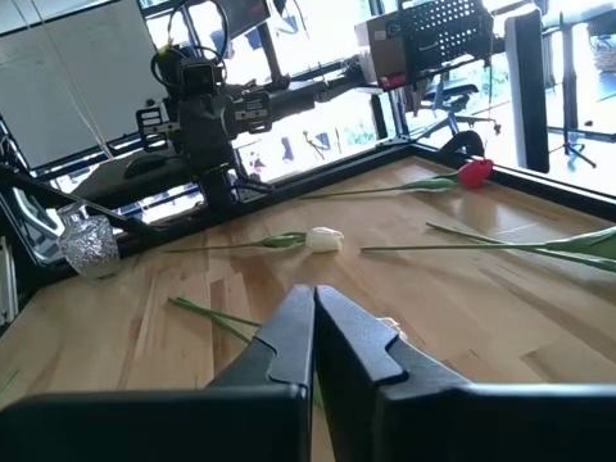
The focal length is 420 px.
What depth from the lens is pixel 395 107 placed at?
3401 mm

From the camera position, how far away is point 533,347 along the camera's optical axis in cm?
30.7

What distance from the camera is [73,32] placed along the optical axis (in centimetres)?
280.9

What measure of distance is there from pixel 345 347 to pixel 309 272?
1.385 ft

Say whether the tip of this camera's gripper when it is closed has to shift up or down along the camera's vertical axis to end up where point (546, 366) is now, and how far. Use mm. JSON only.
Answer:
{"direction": "down", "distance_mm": 72}

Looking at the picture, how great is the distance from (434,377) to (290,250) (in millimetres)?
506

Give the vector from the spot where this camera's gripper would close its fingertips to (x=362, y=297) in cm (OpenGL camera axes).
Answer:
(5.0, -4.7, -31.2)

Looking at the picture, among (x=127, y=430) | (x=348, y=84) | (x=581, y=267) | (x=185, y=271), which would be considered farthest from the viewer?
(x=348, y=84)

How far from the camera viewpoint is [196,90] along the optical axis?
1.862 feet

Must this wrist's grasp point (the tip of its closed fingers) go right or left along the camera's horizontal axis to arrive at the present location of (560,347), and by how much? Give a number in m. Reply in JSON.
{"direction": "right", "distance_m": 0.172}

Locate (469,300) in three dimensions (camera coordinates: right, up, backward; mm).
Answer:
(140, -61, -373)

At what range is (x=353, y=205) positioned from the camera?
653 mm

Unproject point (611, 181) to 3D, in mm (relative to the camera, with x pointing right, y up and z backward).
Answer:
(1585, 259, -2278)

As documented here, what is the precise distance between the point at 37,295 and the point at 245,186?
40.7 cm

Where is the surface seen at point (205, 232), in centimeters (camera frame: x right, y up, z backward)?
(-18.2, -0.3, -73.2)

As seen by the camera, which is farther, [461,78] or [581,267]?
[461,78]

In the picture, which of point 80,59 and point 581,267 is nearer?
point 581,267

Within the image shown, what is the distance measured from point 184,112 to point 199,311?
0.838 ft

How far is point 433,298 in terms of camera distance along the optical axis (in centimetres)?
39.0

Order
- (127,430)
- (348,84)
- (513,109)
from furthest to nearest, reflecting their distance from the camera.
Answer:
(348,84) → (513,109) → (127,430)

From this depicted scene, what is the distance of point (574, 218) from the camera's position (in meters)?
0.445

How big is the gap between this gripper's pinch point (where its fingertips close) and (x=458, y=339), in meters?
0.260

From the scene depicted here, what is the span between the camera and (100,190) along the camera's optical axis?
1.043 meters

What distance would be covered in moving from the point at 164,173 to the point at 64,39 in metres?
2.483

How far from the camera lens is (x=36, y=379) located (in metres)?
0.441

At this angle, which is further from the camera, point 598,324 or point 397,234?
point 397,234

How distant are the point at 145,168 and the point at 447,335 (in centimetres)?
96.2
